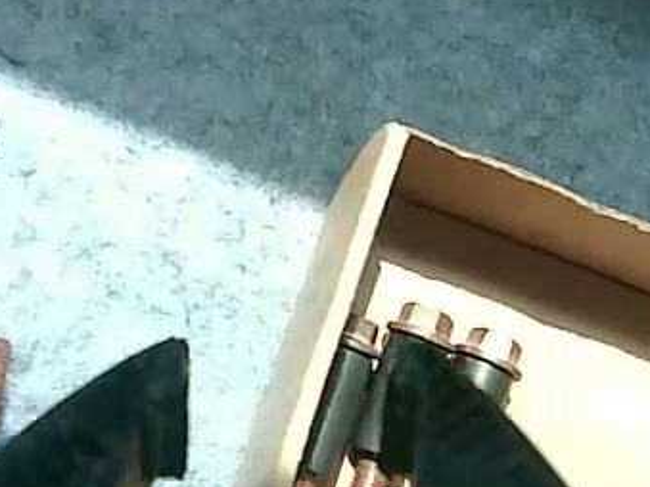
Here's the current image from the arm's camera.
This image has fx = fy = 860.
**Question:** What's the camera depth reading for point (66,307)? Give it in m. Leave out the unit.
**Answer:** 0.238

**Question:** What's the straight distance from point (557,160) over to point (555,242)? Give it in m. Leave out the unit.
**Answer:** 0.034

**Question:** Where along the depth axis is point (261,418), counting from the camera? Give it in m. Leave out the unit.
**Answer:** 0.236

**Question:** I'm wondering how far point (261,418) is from point (64,453). Give it in m. Leave out the unit.
**Answer:** 0.138

**Question:** Length of the straight line joining point (66,307) and point (261,22)? Give it in m. Leave out the unit.
**Answer:** 0.105

